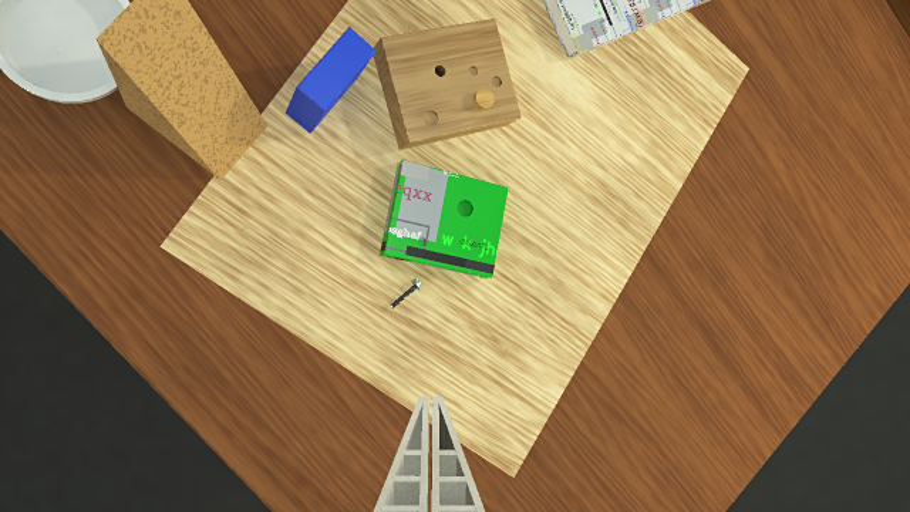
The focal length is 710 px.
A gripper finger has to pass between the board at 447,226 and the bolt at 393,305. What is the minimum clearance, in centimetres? 1.1 centimetres
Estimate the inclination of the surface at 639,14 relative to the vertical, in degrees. 90 deg
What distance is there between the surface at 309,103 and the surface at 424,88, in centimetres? 9.3 centimetres
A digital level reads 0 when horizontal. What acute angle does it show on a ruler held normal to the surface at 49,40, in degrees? 90 deg
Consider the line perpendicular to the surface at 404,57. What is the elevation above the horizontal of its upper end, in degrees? 90 deg
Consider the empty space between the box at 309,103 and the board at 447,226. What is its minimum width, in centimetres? 6.0 centimetres
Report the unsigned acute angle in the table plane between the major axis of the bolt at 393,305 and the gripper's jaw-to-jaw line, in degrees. 40 deg
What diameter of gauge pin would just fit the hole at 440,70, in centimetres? 0.8 centimetres
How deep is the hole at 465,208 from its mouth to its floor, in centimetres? 0.5 centimetres
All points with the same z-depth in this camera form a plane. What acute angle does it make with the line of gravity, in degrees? 71 deg
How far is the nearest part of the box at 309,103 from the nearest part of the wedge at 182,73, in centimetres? 1.5 centimetres
